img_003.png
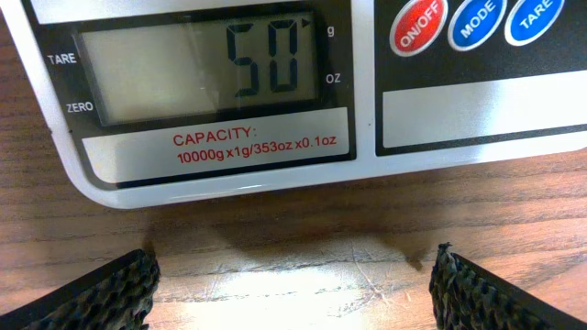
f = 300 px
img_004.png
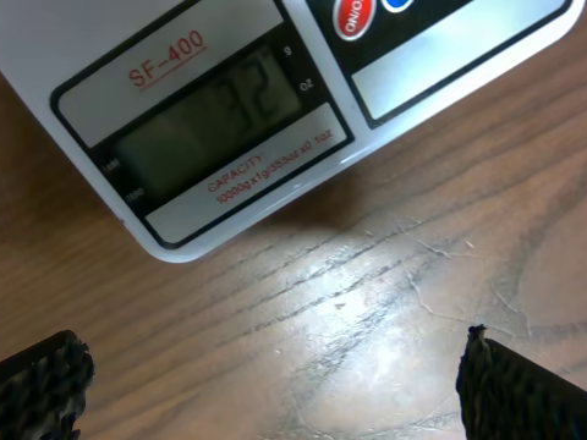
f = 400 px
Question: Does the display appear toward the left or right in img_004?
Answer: left

